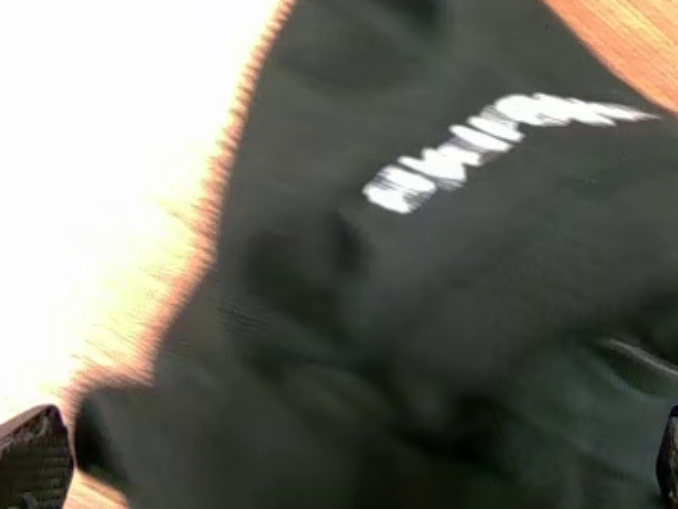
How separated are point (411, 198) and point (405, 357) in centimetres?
4.4

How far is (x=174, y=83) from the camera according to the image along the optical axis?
16.4 cm

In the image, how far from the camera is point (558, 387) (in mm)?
181

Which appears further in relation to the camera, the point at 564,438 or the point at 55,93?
the point at 564,438

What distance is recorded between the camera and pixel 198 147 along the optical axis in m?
0.17

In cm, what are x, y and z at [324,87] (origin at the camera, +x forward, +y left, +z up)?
(16.9, 0.4, 4.7)

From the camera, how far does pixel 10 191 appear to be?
158 mm

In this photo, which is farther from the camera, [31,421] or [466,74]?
[466,74]

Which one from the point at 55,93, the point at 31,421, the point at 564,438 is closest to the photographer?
the point at 31,421

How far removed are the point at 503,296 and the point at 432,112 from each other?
2.23 inches

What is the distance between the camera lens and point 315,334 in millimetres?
171

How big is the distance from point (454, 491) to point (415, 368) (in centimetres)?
4.0

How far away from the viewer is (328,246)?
16.8cm

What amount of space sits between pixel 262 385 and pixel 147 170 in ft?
0.21

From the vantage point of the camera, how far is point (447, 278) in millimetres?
171

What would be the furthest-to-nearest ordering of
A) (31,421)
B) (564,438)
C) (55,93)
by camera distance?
(564,438) → (55,93) → (31,421)

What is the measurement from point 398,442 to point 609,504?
0.229 feet

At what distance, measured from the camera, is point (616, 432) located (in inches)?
7.29

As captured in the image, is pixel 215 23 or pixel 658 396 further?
pixel 658 396

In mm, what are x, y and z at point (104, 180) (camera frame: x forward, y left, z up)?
(162, 61, 20)

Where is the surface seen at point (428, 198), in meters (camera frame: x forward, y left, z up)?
(0.170, -0.025, 0.016)

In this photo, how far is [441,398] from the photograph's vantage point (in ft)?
0.58

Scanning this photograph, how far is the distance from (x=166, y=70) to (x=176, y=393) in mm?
86
